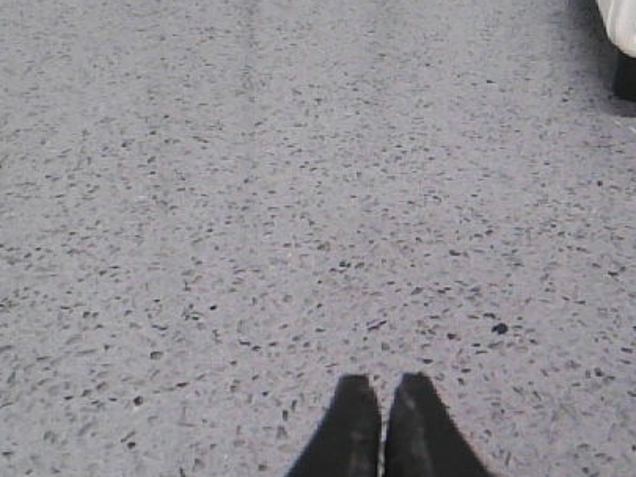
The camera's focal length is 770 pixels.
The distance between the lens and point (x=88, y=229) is 0.23m.
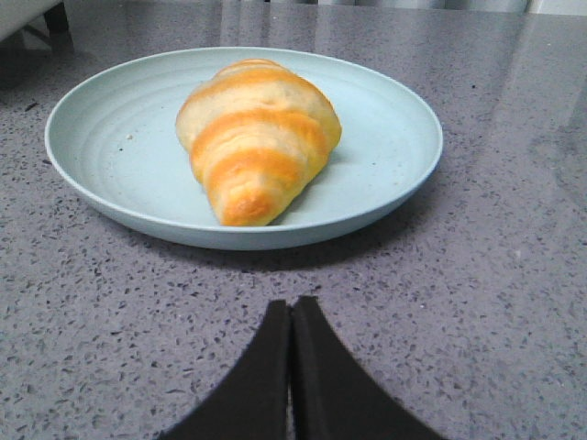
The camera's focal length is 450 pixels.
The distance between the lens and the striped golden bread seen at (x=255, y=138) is 0.21m.
